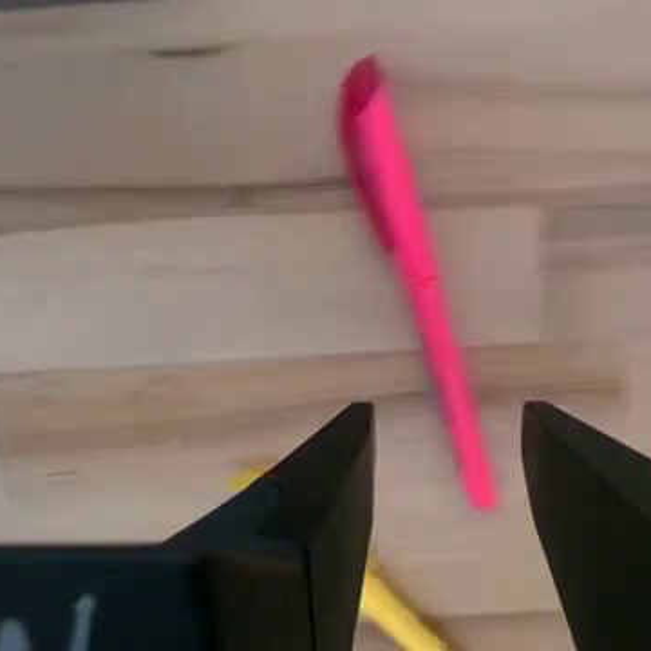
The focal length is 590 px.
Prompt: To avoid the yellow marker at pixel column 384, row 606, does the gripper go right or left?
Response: right

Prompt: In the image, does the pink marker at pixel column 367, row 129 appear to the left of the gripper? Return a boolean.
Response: true

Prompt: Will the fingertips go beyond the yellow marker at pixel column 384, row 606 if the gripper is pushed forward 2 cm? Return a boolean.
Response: false

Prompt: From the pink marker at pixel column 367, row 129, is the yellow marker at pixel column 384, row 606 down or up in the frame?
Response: down

